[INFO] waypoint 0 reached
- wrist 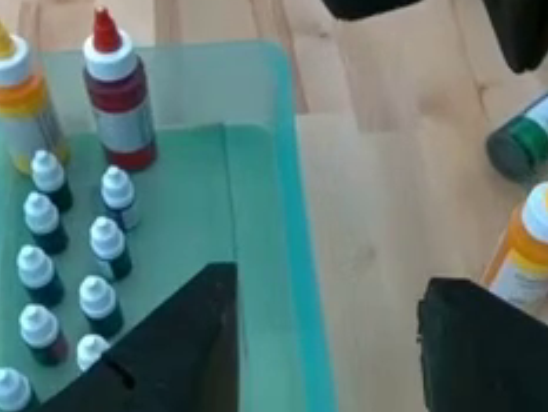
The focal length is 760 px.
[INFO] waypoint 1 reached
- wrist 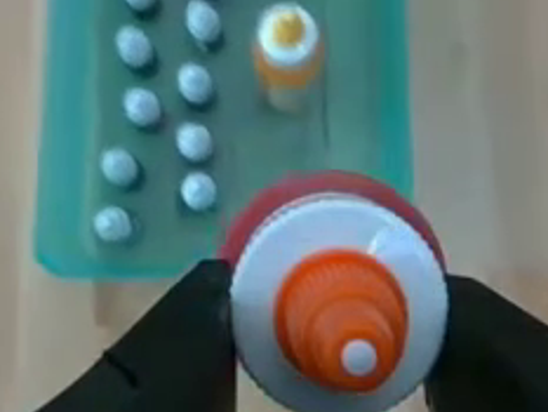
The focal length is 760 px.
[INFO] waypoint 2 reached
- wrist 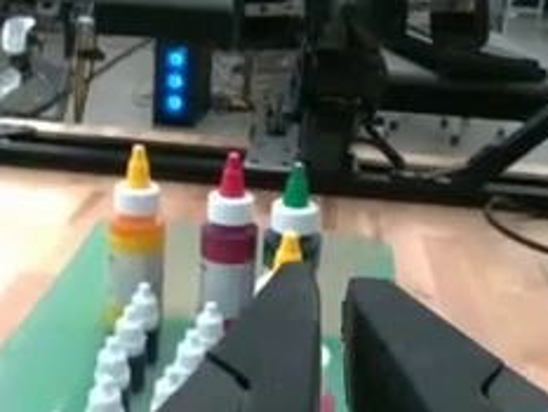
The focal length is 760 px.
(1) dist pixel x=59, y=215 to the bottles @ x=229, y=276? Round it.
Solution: 30 cm
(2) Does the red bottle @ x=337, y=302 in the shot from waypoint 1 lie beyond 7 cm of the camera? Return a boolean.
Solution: true
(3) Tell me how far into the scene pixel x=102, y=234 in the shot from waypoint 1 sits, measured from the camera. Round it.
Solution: 39 cm
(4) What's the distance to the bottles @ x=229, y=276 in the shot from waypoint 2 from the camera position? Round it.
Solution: 49 cm
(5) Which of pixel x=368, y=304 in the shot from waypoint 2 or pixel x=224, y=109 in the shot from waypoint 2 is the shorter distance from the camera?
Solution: pixel x=368, y=304 in the shot from waypoint 2
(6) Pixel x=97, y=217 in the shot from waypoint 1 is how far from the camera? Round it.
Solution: 40 cm
